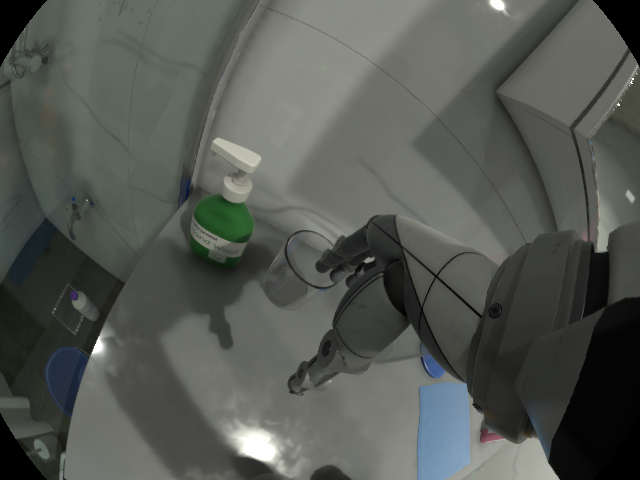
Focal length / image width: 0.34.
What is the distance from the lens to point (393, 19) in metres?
0.14

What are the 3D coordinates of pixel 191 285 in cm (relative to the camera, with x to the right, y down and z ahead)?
(-16.3, 5.8, 24.2)

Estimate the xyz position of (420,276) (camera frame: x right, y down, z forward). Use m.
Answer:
(0.034, 0.012, 0.069)

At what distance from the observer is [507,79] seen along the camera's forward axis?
0.14 meters

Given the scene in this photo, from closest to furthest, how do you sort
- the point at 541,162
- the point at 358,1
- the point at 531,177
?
the point at 358,1, the point at 541,162, the point at 531,177

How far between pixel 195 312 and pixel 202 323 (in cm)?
1.6

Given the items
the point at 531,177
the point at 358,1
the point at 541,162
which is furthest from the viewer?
the point at 531,177

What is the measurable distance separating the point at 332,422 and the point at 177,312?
0.814ft

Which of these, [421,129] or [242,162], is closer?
[242,162]

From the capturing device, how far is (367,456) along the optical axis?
20.8cm

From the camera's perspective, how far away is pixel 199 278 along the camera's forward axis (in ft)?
0.83

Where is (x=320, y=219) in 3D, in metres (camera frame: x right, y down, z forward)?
(0.001, -0.033, 0.355)

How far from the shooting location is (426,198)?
29.7cm

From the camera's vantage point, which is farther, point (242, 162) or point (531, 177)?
point (531, 177)

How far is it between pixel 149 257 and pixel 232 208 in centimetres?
14.3

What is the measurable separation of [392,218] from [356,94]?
7.20 inches

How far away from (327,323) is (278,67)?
1.173 ft

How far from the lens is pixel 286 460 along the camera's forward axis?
0.17 m

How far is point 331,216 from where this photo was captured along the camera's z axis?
34.8 cm

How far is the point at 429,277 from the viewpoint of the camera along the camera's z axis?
0.07m

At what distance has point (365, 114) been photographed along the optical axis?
22.8 cm

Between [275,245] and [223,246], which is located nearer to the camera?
[223,246]

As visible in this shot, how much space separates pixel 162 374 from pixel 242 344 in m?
0.11
